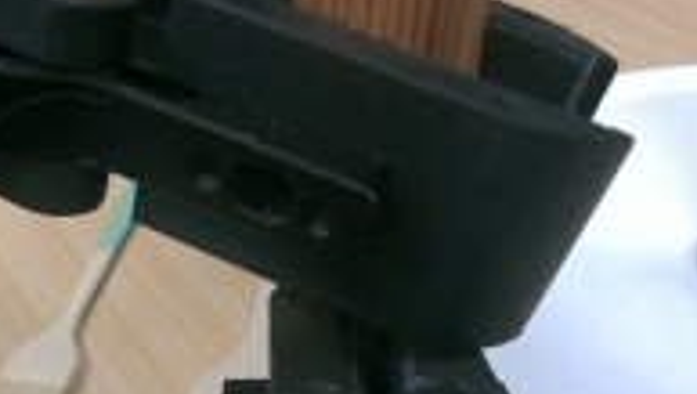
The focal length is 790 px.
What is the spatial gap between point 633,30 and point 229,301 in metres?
0.228

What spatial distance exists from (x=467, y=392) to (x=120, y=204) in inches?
11.91

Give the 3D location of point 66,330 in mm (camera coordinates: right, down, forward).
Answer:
(-113, 53, 302)

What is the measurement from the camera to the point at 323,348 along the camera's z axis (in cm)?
8.3

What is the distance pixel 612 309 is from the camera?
0.868ft

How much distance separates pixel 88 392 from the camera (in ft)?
0.937

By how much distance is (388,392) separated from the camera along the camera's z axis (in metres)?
0.084

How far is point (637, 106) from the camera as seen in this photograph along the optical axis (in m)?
0.331

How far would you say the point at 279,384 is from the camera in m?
0.075

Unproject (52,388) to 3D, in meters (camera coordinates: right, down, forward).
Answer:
(-0.112, 0.072, 0.281)

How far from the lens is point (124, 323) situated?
12.08 inches

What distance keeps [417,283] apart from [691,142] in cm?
26.5

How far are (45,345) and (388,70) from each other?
26.1cm

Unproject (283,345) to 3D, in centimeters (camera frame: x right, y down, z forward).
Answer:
(-0.7, 1.6, 8.4)

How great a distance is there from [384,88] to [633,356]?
202mm

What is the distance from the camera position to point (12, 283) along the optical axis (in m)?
0.333

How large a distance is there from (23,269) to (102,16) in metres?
0.288

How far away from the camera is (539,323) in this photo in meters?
0.264
